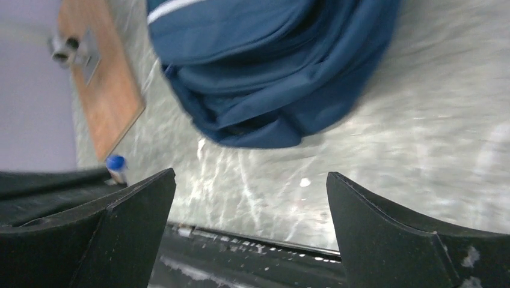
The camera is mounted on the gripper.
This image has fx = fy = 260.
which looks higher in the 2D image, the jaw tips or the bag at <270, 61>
the bag at <270, 61>
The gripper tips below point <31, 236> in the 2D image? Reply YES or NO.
NO
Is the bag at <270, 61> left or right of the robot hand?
right
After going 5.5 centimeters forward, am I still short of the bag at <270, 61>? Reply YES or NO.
YES
